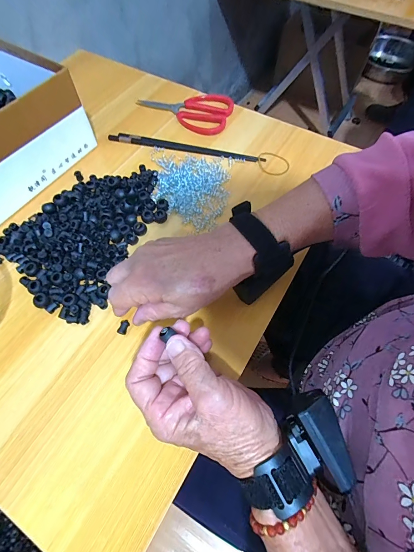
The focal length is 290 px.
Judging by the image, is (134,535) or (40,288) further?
(40,288)

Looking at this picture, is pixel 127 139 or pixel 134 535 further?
pixel 127 139

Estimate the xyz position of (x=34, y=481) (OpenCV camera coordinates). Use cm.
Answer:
(-15.0, 17.9, 24.9)

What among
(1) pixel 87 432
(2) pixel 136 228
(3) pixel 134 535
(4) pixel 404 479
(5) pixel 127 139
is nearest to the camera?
(4) pixel 404 479

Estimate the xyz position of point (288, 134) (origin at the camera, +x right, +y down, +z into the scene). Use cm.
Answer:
(13.4, -23.2, 46.8)

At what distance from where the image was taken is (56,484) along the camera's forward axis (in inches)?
9.76

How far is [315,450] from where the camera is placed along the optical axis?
222 millimetres

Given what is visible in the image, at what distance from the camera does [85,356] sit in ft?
0.994

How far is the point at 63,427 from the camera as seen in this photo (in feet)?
0.883

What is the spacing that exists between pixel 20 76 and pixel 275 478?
63.4 cm

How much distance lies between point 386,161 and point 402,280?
9.15 inches

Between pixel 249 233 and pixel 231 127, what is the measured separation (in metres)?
0.274

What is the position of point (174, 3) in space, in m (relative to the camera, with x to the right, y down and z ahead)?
(-0.086, -0.723, 0.758)

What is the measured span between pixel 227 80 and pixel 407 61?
104.8cm

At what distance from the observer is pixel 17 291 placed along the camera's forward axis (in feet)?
1.092

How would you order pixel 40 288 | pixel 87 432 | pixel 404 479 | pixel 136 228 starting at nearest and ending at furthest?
1. pixel 404 479
2. pixel 87 432
3. pixel 40 288
4. pixel 136 228

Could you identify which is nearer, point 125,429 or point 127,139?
point 125,429

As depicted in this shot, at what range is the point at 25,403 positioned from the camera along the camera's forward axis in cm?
27.7

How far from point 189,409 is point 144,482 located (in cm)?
9.7

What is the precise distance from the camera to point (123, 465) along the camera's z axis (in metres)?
0.258

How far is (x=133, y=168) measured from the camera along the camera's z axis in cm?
42.3

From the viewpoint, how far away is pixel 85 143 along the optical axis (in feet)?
1.421

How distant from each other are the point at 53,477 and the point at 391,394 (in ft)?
0.990
